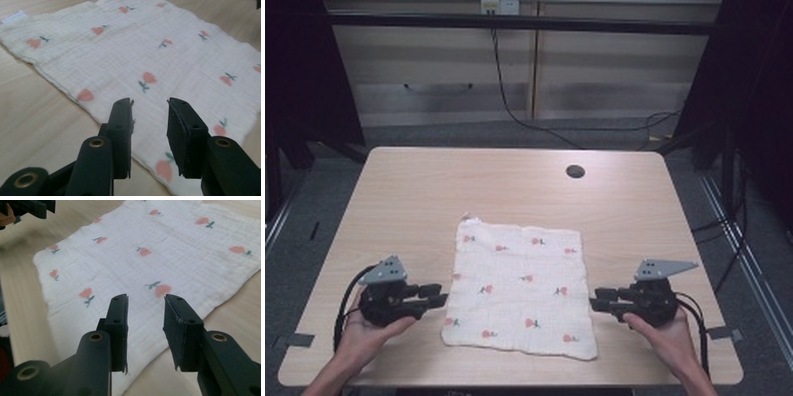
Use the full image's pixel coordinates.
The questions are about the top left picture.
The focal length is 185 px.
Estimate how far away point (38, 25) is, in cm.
23.0
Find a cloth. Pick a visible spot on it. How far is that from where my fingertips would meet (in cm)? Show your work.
Where the fingertips would meet: at (147, 114), depth ≈ 11.4 cm
Cloth: at (156, 59), depth ≈ 23.7 cm
Ahead = object depth - fingertip depth = 23.7 - 11.4 = 12.3 cm
Right of the fingertips ≈ 2.1 cm
Down from the fingertips ≈ -6.2 cm
Total distance = √(ahead² + right² + down²) = √(12.3² + 2.1² + (-6.2)²) = 13.9 cm
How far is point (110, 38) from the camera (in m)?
0.244
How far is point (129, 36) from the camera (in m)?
0.254
